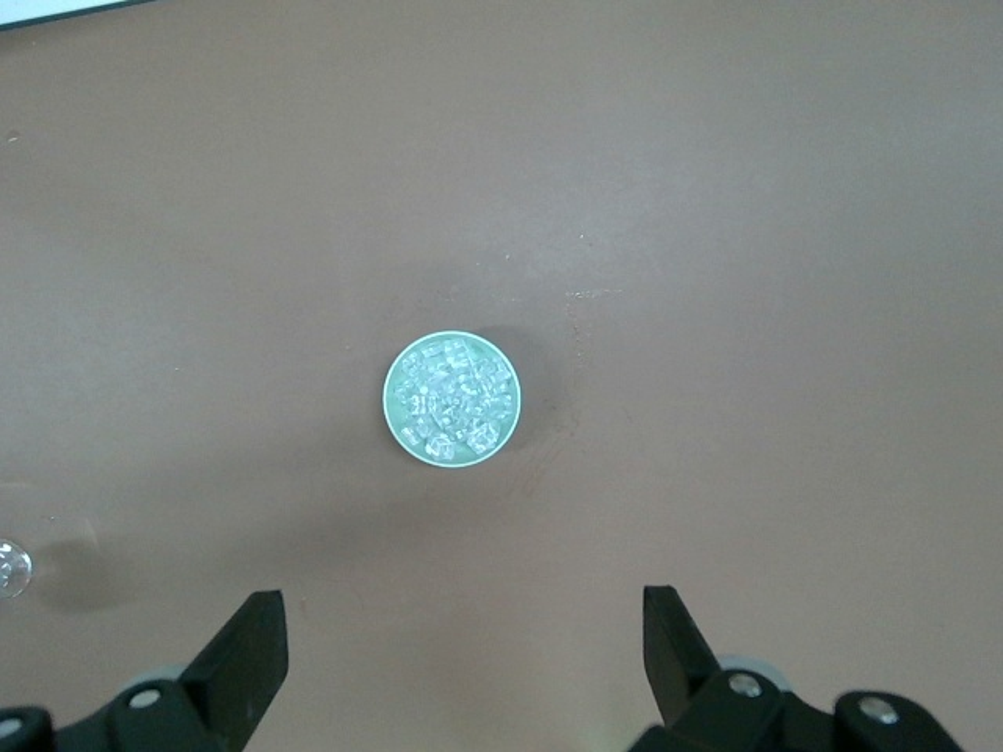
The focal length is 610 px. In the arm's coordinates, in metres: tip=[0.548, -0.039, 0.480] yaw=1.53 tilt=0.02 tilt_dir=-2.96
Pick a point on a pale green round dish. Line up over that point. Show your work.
Pale green round dish: at (450, 387)
Spot straight below the gripper: (492, 396)
Gap right in the picture ≈ -0.041 m
Gap up in the picture ≈ 0.010 m
Picture right, in the arm's axes = (cos(yaw), sin(yaw)) = (cos(1.53), sin(1.53)) = (0.041, 0.999)
Picture up, in the arm's axes = (-sin(yaw), cos(yaw)) = (-0.999, 0.041)
Move = gap right × picture right + gap up × picture up = -0.041 × (0.041, 0.999) + 0.010 × (-0.999, 0.041) = (-0.012, -0.041) m
Target = tip + move = (0.548, -0.039) + (-0.012, -0.041) = (0.536, -0.080) m
Length of the move = √((-0.012)² + (-0.041)²) = 0.043 m
Lined up already (within 0.02 m)? 0.043 ≥ 0.02, so no
